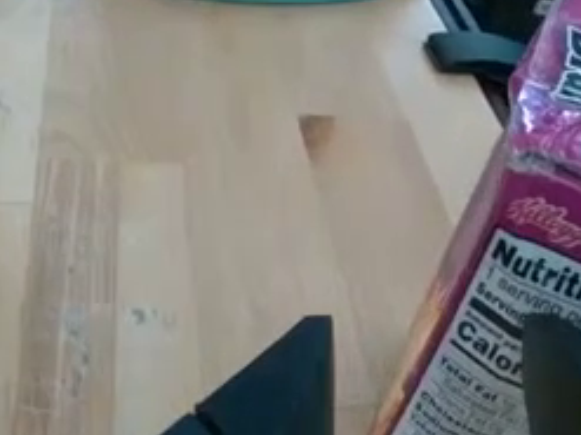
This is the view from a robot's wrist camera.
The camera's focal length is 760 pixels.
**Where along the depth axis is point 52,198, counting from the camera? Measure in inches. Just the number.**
9.7

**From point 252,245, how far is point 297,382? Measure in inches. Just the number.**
6.4

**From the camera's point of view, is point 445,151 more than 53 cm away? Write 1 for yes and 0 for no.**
0

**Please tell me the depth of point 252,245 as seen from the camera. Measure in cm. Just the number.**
24.6

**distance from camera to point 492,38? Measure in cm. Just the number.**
36.2

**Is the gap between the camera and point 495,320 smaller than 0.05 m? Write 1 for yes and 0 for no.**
0

